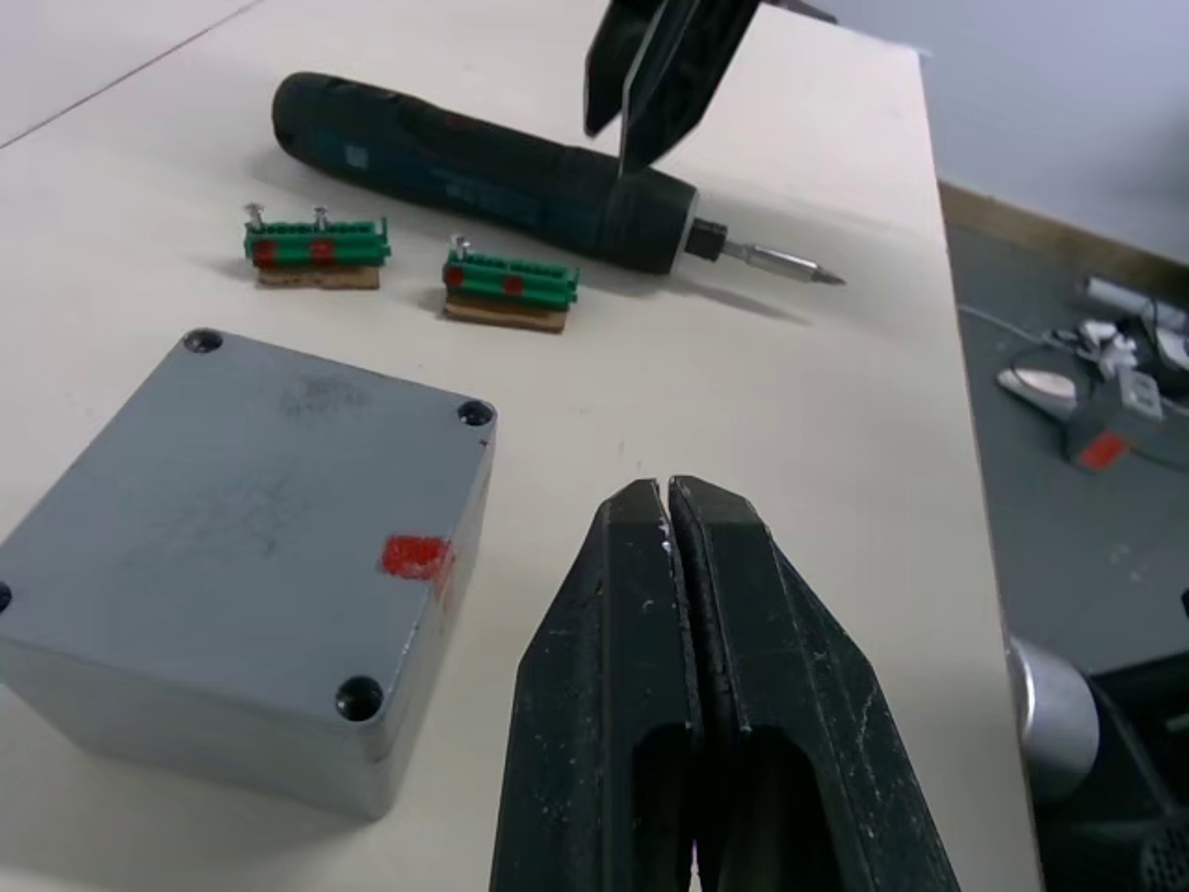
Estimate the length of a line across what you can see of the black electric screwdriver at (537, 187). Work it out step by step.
Real size ≈ 24.5 cm
Edge pixels: (273, 106), (840, 280)
Apparent size = √((840 - 273)² + (280 - 106)²) = 593 px
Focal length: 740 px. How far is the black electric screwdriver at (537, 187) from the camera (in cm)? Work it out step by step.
Distance = focal length × real size / apparent size = 740 × 24.5 / 593 = 30.6 cm
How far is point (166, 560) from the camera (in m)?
0.128
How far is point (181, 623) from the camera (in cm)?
12.1
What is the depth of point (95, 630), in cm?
11.7
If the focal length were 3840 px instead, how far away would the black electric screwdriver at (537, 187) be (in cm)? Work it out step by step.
Distance = focal length × real size / apparent size = 3840 × 24.5 / 593 = 158.7 cm
